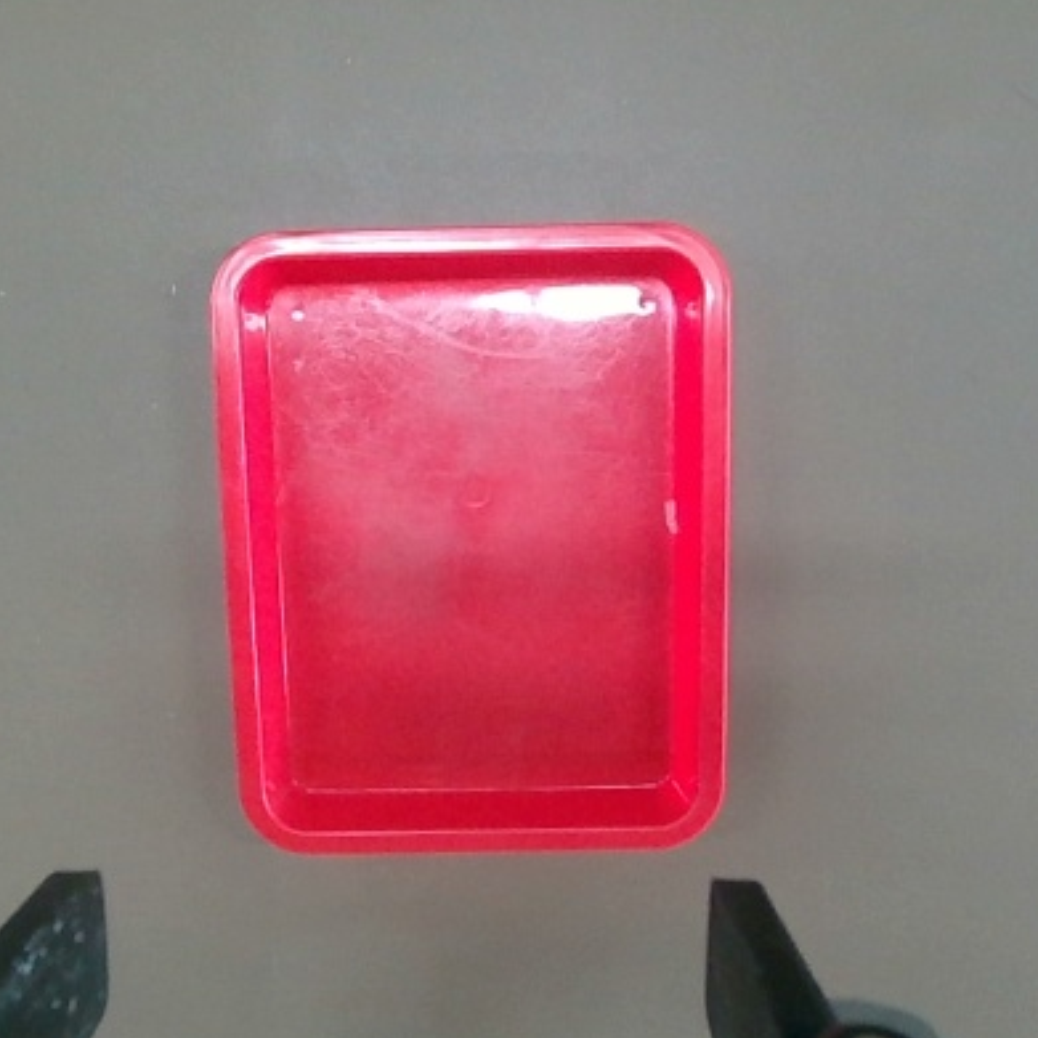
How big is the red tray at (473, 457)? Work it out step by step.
Real span ≈ 33.3 cm
Edge pixels: (469, 230), (480, 849)
Apparent span = √((480 - 469)² + (849 - 230)²) = 619 px
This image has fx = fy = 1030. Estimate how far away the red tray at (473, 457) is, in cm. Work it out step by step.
Distance = focal length · real span / apparent span = 1030 · 33.3 / 619 = 55.4 cm
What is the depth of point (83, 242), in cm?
55.4
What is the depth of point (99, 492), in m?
0.57
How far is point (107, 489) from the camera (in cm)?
57.3
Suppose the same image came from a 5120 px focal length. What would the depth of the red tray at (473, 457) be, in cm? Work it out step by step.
Distance = focal length · real span / apparent span = 5120 · 33.3 / 619 = 275.4 cm
